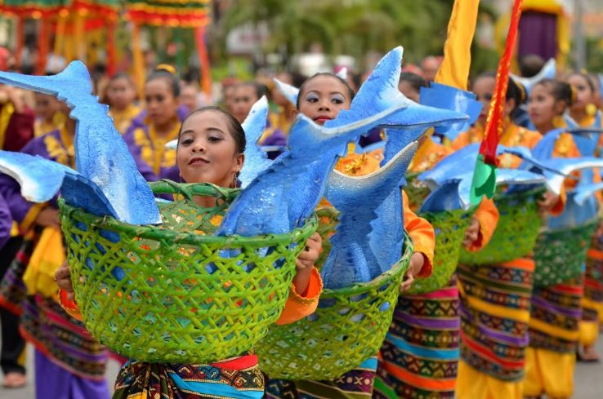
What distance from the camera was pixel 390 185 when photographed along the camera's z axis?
5150 mm

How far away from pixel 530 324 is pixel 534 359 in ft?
0.75

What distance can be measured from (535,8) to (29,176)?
22832 millimetres

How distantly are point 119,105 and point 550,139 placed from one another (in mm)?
3261

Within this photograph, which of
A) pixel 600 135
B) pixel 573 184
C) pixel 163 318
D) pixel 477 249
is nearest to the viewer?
pixel 163 318

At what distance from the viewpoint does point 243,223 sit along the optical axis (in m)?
4.13

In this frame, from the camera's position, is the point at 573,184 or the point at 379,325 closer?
the point at 379,325

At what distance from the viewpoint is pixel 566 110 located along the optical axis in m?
11.4

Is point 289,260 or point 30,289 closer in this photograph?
point 289,260

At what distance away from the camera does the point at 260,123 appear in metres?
5.82

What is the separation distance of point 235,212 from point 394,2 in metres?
41.5

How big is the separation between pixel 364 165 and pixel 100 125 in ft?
6.13

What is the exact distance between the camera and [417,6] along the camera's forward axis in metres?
46.2

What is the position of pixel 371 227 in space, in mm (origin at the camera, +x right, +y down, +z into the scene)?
(220, 87, 5273)

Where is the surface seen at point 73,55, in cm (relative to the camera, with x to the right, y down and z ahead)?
(-342, -217, 2522)

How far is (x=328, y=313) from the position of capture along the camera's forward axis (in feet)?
16.7

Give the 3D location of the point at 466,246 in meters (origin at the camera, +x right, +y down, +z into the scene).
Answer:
(0.71, 0.20, 7.20)

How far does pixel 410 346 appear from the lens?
23.7 ft

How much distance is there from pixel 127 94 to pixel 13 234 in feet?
5.73

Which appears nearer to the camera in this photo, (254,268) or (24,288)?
(254,268)

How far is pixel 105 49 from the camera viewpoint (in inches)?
1417

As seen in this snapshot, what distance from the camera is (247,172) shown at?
552 centimetres

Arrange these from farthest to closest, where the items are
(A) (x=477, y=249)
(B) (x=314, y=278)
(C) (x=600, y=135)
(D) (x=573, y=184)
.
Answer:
(C) (x=600, y=135), (D) (x=573, y=184), (A) (x=477, y=249), (B) (x=314, y=278)
